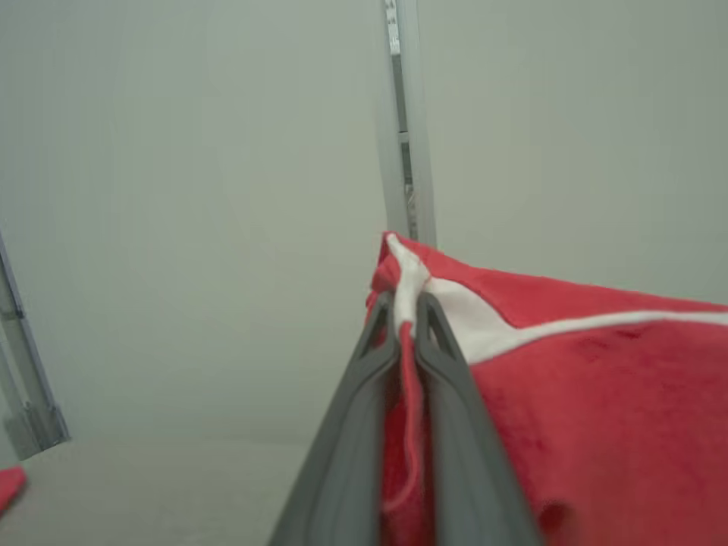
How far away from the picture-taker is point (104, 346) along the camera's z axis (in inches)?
36.05

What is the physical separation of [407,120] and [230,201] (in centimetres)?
36.6

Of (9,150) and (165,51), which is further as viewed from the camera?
(9,150)

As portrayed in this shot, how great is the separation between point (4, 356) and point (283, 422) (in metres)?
0.74

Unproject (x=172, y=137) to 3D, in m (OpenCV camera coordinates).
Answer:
(-0.367, -0.261, 0.743)

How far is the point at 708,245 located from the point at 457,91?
0.44 metres

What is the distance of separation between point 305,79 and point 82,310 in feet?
2.45

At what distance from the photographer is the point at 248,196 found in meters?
0.72

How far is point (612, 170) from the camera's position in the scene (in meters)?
0.52

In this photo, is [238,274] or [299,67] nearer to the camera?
[299,67]

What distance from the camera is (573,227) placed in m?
0.55

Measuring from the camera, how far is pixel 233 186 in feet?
2.38

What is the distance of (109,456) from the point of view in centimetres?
49.9

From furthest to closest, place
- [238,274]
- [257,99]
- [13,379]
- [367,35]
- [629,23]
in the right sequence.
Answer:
[13,379] → [238,274] → [257,99] → [367,35] → [629,23]

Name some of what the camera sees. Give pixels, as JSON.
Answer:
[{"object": "garment", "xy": [669, 410]}]

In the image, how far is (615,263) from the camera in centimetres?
54.2

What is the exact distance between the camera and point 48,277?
0.92 metres

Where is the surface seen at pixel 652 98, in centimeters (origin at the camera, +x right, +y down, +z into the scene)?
(41.0, -24.8, 48.7)
